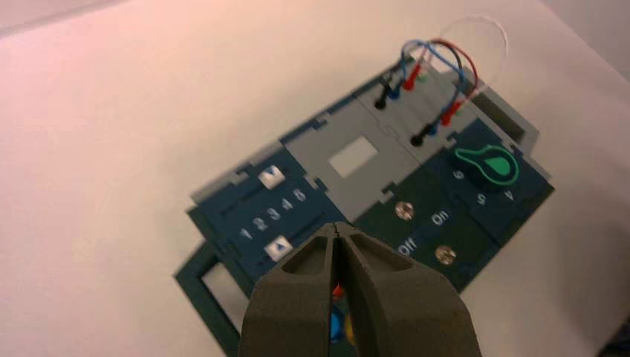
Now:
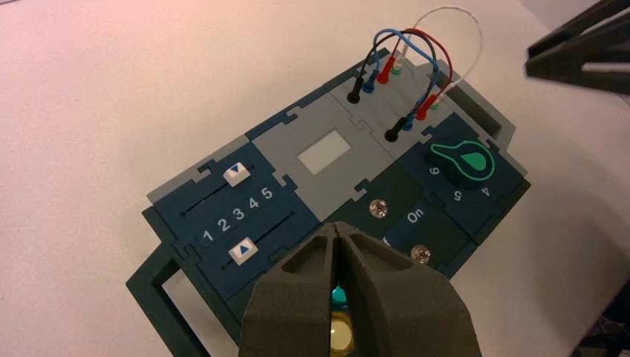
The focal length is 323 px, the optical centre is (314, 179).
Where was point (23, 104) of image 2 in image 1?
[74, 110]
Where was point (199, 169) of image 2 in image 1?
[237, 172]
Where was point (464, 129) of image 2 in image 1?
[488, 135]
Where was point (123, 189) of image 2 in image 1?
[164, 189]
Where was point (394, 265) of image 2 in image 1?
on the gripper
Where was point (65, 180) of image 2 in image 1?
[112, 180]
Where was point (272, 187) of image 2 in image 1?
[304, 189]
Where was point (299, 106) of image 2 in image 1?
[328, 113]
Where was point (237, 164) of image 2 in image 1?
[272, 168]
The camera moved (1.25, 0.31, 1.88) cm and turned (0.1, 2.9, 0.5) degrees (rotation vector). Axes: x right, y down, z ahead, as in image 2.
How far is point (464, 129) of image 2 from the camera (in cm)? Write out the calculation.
Same point in image 1: (488, 135)
Lens distortion: small
Corrected for the turn = (488, 135) rotated by (-0.1, -2.9, -0.5) degrees = (467, 135)
Parallax in y = 135 - 129 = 6 px, too small to triangulate
Estimated depth ~ 34.1 cm
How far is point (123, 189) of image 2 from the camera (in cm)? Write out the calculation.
Same point in image 1: (164, 189)
Lens distortion: small
Corrected for the turn = (164, 189) rotated by (-0.1, -2.9, -0.5) degrees = (144, 191)
Parallax in x = 144 - 123 = 21 px
Pixels from centre = 144 - 314 = -170 px
Depth = (focal length * move right - pixels from centre * move ahead) / parallax = (323 * 1.25 - (-170) * 1.88) / 21 = (403.75 - (-319.6)) / 21 = 723.35 / 21 = 34.4 cm
